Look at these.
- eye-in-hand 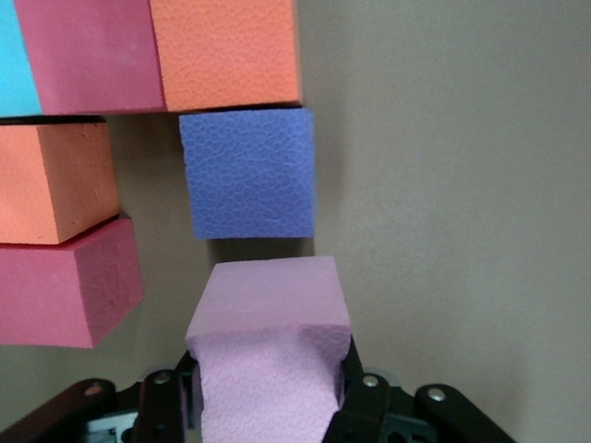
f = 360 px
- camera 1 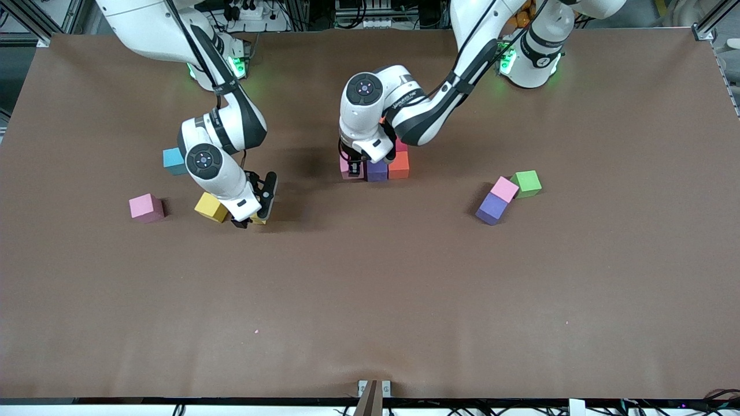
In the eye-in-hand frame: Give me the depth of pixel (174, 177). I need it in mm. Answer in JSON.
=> {"estimate_mm": 229}
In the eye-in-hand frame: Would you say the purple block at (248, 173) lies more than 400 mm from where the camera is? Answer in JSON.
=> {"estimate": false}
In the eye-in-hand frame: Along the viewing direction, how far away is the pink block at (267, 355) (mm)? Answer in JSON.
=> {"estimate_mm": 125}
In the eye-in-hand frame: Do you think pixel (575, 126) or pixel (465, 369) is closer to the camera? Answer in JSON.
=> {"estimate": "pixel (575, 126)"}
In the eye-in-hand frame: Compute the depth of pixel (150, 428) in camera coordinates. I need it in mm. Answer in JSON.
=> {"estimate_mm": 85}
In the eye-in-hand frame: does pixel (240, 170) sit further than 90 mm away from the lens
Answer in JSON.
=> {"estimate": true}
